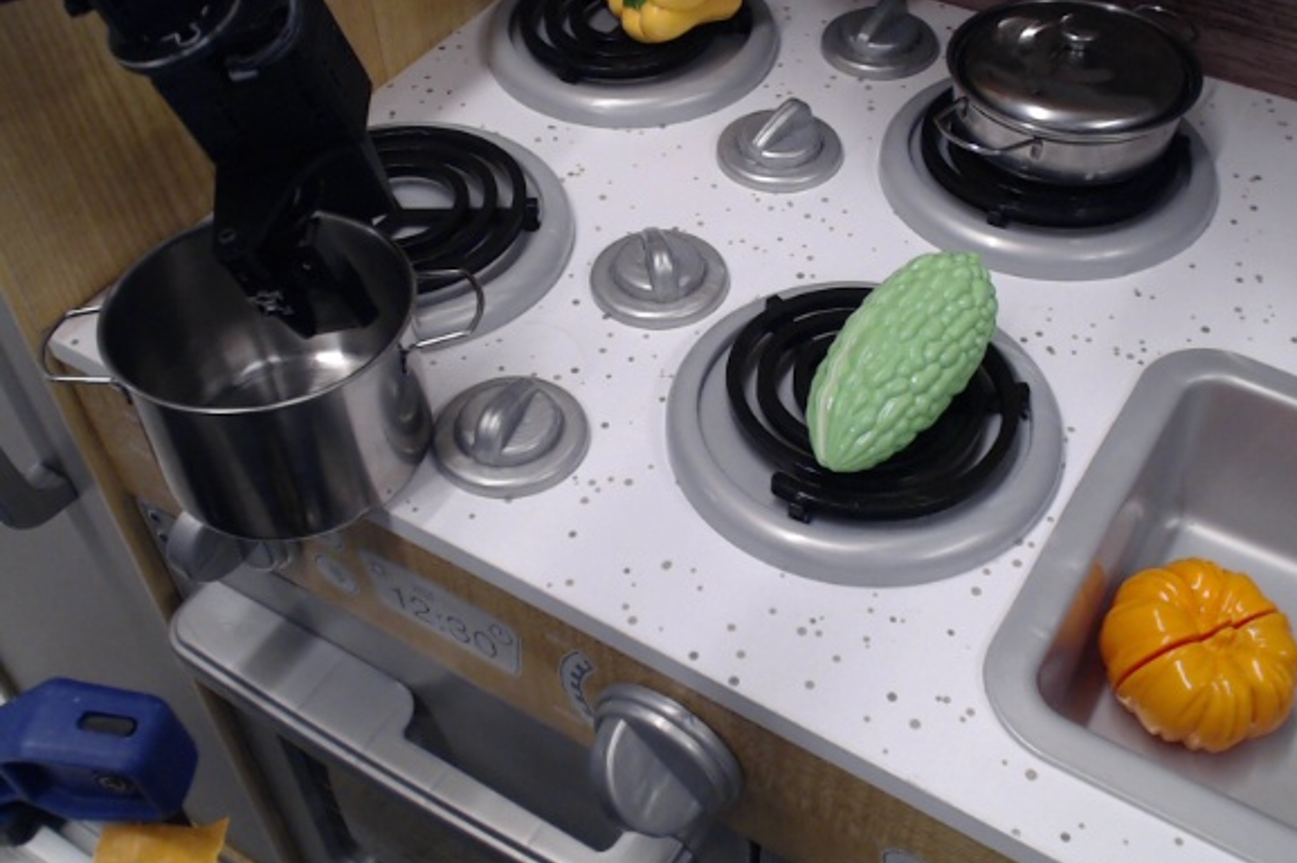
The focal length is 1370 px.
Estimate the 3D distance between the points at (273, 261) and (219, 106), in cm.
4.7
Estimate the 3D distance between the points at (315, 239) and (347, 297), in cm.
2.5
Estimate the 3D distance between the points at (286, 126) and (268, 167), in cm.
1.5
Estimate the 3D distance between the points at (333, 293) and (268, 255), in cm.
2.4
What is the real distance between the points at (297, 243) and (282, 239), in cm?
0.6
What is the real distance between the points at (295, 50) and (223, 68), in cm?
2.2
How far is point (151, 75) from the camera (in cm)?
37.1
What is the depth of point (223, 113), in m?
0.39
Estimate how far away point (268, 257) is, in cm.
40.3
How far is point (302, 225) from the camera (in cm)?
40.6
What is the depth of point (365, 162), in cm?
46.1
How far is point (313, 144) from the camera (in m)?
0.40
